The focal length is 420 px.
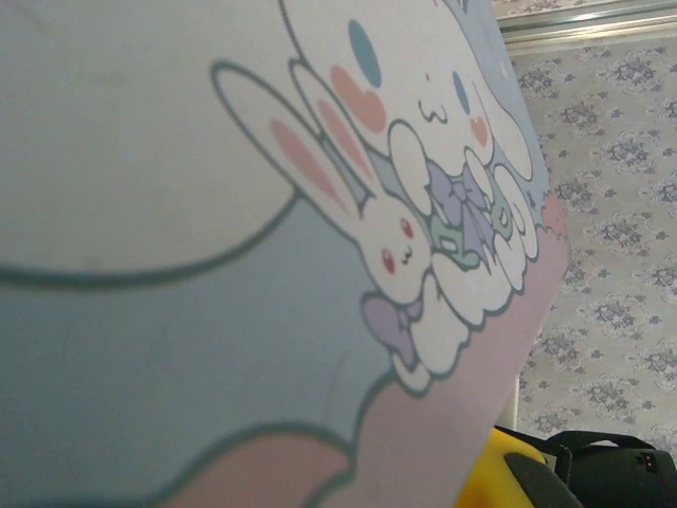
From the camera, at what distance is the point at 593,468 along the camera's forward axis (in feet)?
0.717

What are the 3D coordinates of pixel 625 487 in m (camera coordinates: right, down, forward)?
(0.143, 0.118, 0.208)

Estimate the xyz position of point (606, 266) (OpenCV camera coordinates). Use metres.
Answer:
(0.376, 0.016, 0.588)

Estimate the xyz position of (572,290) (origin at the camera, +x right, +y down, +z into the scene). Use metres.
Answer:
(0.335, 0.052, 0.603)

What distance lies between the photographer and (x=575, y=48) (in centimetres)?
62.1

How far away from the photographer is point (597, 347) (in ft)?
1.923

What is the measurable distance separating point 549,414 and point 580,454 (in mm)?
433

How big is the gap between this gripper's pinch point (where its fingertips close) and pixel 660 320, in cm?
63.5

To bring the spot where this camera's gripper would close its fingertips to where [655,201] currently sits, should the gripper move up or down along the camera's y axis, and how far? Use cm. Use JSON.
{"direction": "up", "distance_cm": 10.8}

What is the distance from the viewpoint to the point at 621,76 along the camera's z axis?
59.4cm

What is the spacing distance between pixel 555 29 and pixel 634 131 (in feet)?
0.630

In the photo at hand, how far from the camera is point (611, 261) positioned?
58.5 cm

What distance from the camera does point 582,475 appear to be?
218 millimetres

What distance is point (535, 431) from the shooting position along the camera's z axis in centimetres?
61.1

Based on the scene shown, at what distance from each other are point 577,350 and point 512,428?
18.71 inches

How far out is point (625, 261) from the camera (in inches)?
22.77

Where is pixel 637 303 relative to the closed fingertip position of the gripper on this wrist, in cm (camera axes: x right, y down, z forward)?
(40.6, 3.2, 47.7)

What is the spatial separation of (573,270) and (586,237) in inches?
2.00

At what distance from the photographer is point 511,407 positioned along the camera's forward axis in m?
0.201

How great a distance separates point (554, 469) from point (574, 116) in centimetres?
59.3

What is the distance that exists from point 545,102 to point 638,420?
47.7cm
